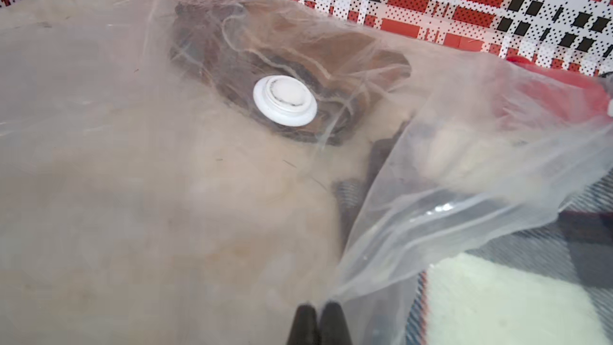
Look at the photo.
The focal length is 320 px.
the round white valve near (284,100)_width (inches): 2.6
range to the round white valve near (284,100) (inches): 12.0
